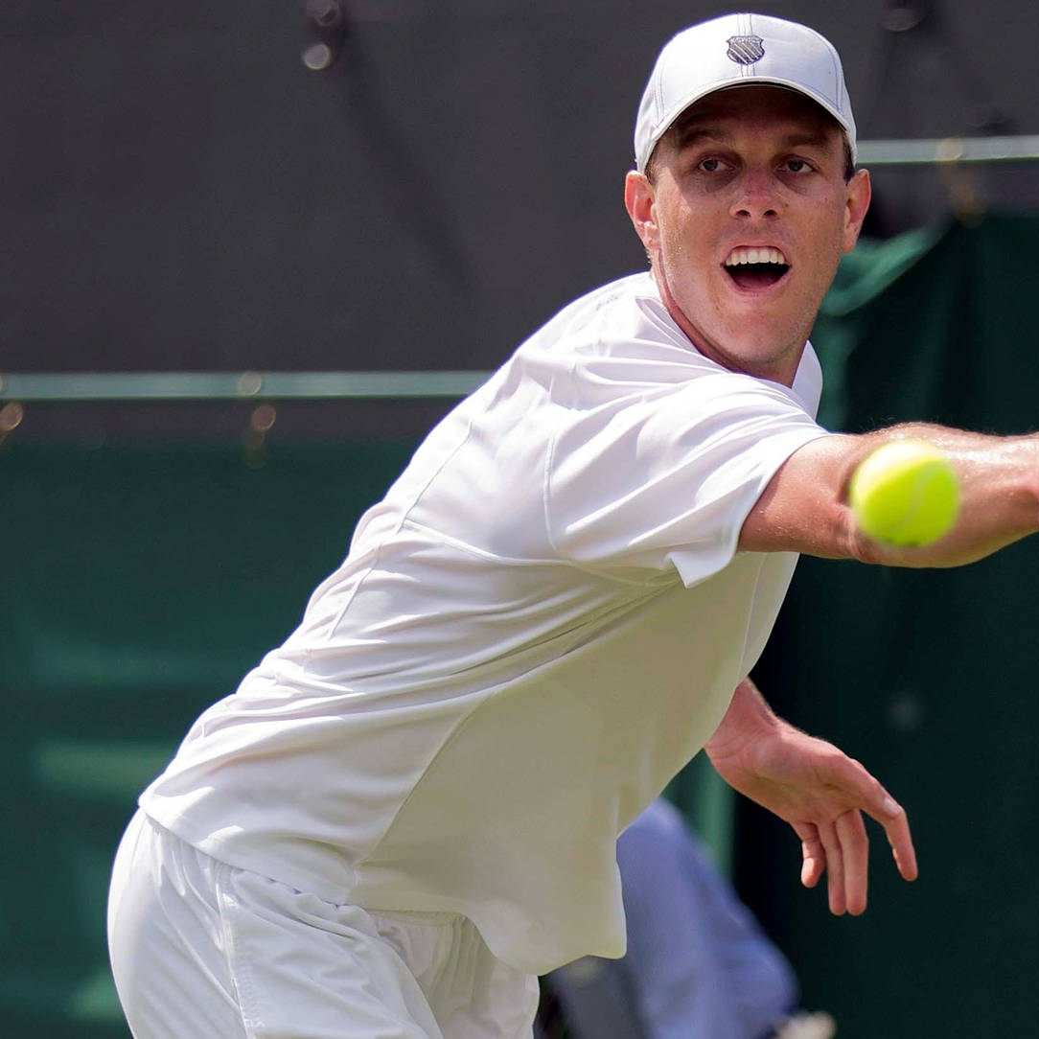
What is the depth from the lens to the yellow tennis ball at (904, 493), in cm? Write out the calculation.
Edges: (847, 493), (960, 493)
Actual size across the line of sight ≈ 11.3 cm
Size in pixels = 960 - 847 = 113 px
Focal length ≈ 4240 px
Distance from the camera = focal length × actual size / size in pixels = 4240 × 11.3 / 113 = 424.0 cm
